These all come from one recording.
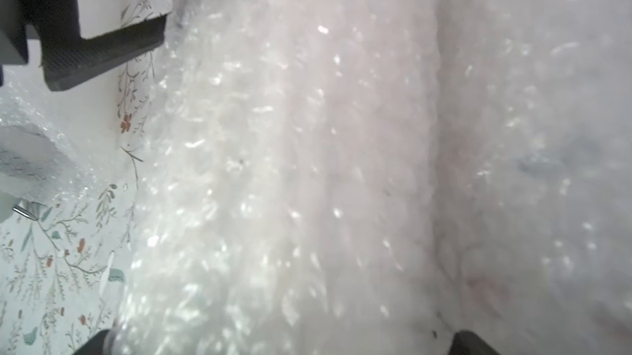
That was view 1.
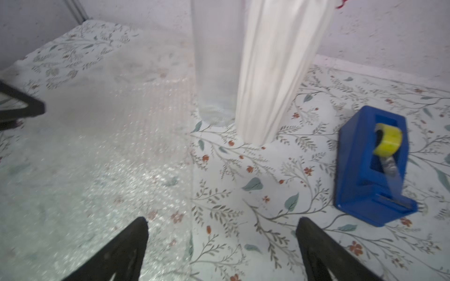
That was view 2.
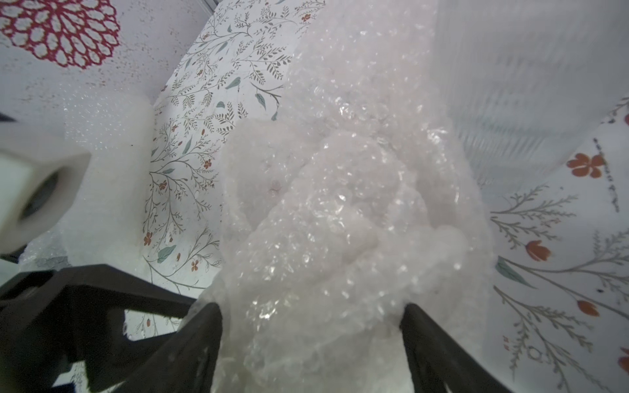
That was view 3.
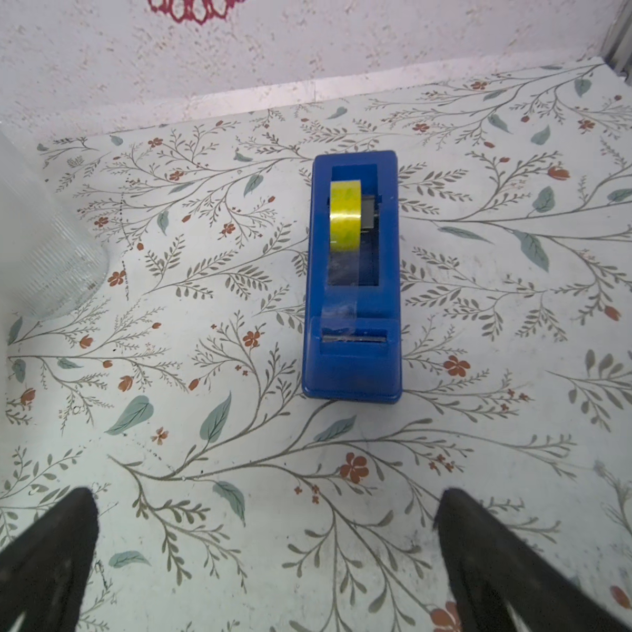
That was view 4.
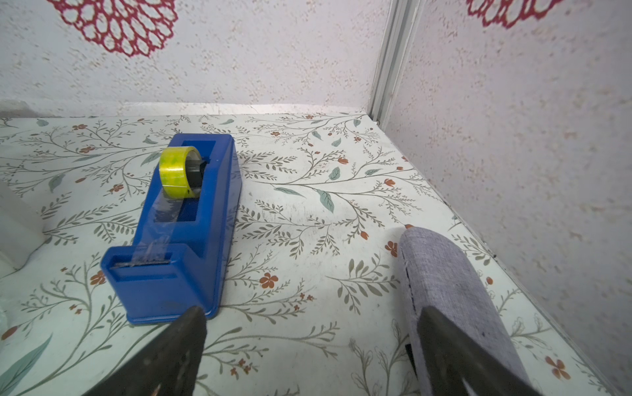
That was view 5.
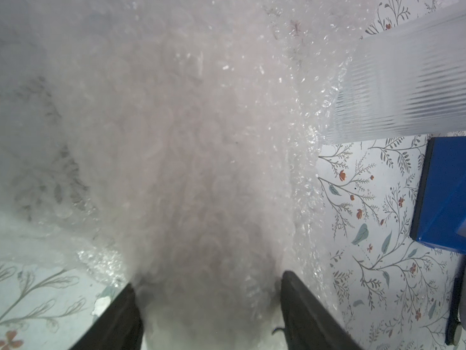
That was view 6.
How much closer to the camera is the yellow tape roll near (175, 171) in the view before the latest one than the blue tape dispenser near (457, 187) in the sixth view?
116 millimetres

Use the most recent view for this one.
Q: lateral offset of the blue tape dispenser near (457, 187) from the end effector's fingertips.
Right by 319 millimetres

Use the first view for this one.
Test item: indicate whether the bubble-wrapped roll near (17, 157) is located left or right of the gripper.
Left

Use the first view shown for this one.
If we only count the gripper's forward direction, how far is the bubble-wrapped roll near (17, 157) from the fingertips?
193 millimetres

